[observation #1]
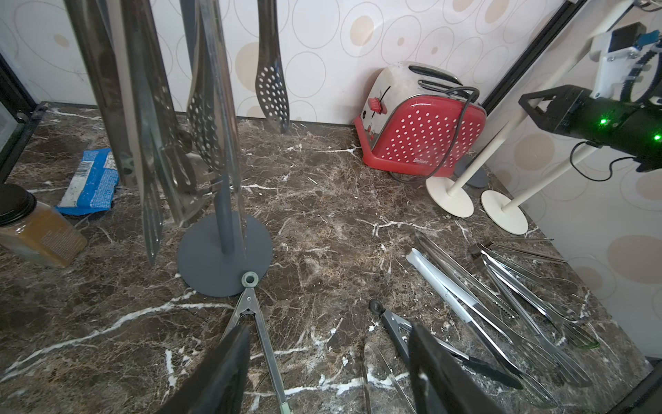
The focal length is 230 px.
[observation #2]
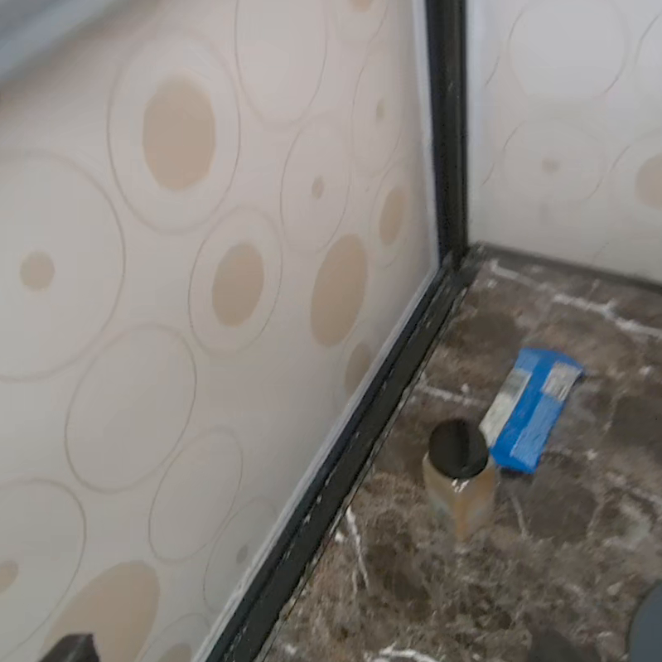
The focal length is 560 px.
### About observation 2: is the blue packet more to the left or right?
right

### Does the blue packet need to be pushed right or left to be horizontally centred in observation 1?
right

